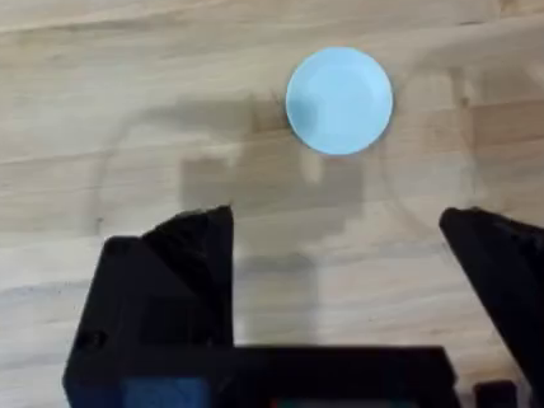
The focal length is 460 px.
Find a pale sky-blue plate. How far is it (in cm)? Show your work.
Position in the image: (340, 103)
Edge pixels: (340, 47), (340, 154)
Size in pixels = 154 − 47 = 107 px
Actual size ≈ 11.4 cm
Depth = focal length × actual size / size in pixels = 460 × 11.4 / 107 = 49.0 cm
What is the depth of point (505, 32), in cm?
50.4
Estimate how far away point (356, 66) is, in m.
0.498
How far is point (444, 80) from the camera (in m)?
0.507
